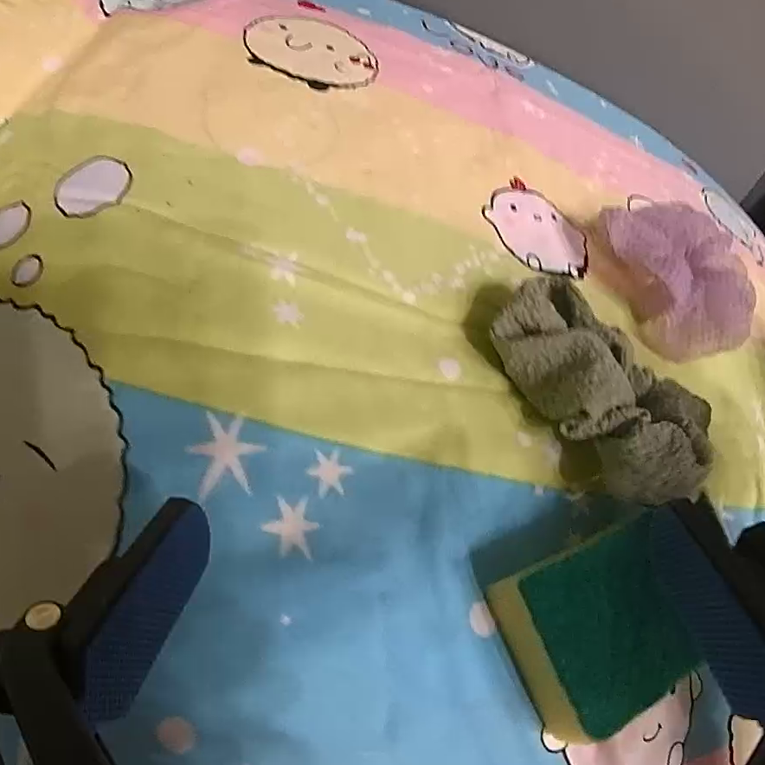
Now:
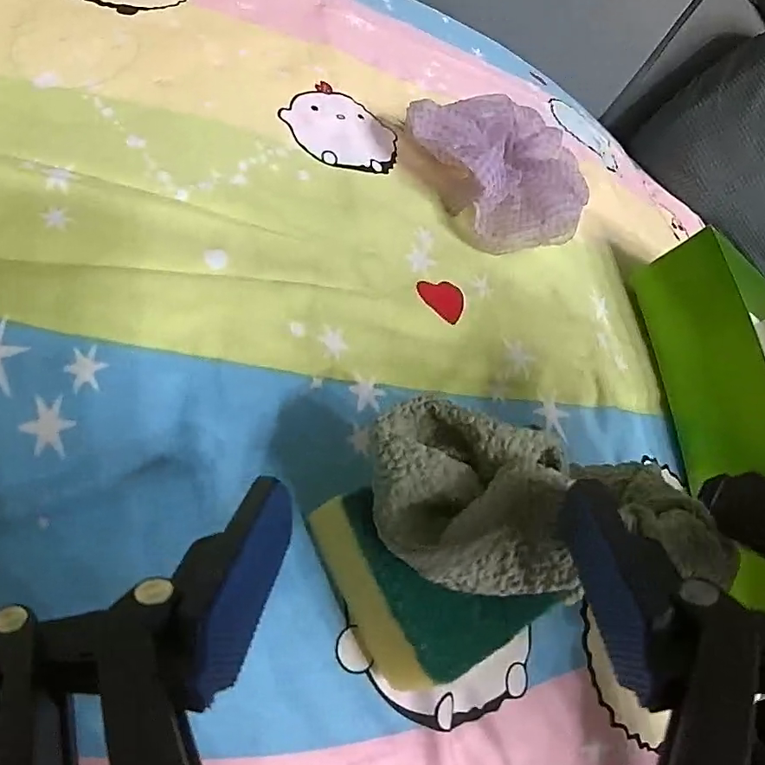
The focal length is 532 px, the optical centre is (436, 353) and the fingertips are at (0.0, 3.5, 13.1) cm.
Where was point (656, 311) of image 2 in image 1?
out of view
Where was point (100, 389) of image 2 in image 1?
[346, 494]
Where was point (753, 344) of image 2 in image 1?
out of view
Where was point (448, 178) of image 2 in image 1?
[634, 284]
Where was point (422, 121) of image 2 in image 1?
[618, 230]
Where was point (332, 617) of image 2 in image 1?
[524, 697]
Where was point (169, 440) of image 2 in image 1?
[410, 544]
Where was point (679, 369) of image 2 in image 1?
out of view
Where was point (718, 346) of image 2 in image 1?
out of view
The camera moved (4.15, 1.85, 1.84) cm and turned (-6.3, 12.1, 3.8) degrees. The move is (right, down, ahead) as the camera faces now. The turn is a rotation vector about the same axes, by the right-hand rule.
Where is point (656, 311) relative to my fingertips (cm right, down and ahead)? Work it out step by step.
Match in image 1: out of view, so can't triangulate
Depth by eye ≈ 33.4 cm
Right of the camera ≈ 14.7 cm
Down from the camera ≈ -2.8 cm
From the fingertips = (right, down, depth) - fingertips = (14.7, -2.8, 33.4) - (0.0, 3.5, 13.1) = (14.7, -6.3, 20.3) cm
Between the fingers? no
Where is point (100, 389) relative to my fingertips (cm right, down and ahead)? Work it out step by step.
Match in image 1: (346, 494)
Lens distortion: too large to triangulate
Depth by eye ≈ 13.7 cm
Right of the camera ≈ -10.1 cm
Down from the camera ≈ 1.1 cm
From the fingertips = (right, down, depth) - fingertips = (-10.1, 1.1, 13.7) - (0.0, 3.5, 13.1) = (-10.1, -2.4, 0.6) cm
Between the fingers? no
